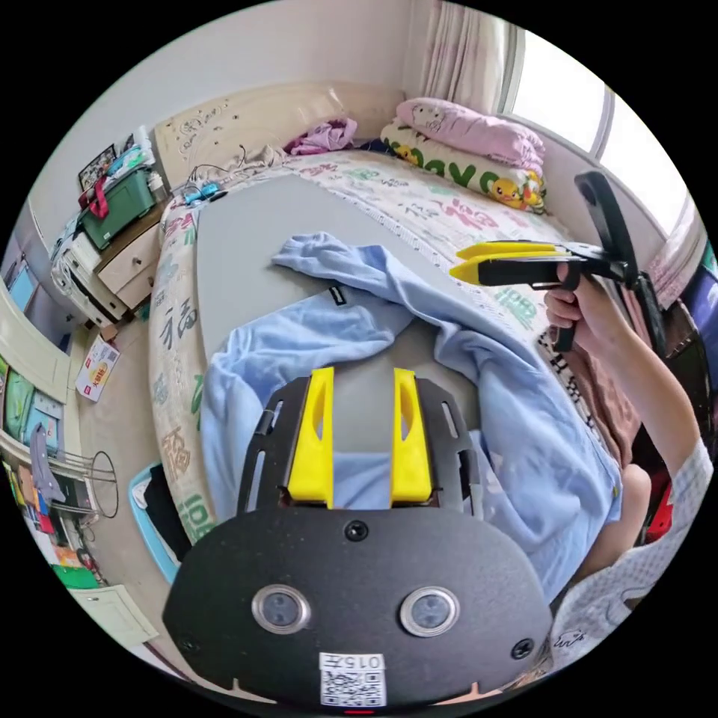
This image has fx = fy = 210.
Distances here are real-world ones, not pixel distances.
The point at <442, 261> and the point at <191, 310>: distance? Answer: Estimated: 59.6 centimetres.
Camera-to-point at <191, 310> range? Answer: Approximately 37.5 centimetres.
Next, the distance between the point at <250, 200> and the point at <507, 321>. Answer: Somewhere around 97.8 centimetres.
